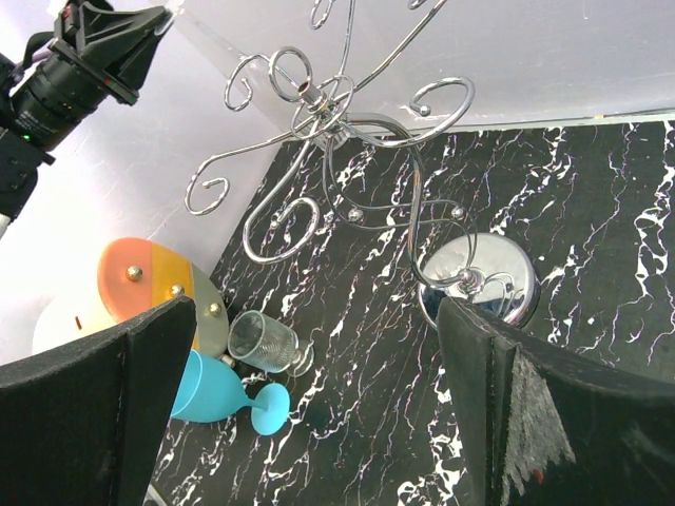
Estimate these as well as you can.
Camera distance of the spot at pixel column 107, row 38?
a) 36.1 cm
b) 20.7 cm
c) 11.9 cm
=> a) 36.1 cm
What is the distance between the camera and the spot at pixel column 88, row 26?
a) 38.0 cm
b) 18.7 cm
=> a) 38.0 cm
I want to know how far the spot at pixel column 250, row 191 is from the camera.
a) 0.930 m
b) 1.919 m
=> a) 0.930 m
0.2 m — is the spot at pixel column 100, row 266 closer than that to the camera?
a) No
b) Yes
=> a) No
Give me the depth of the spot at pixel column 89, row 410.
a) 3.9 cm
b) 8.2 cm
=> b) 8.2 cm
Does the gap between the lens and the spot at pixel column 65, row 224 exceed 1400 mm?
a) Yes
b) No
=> b) No
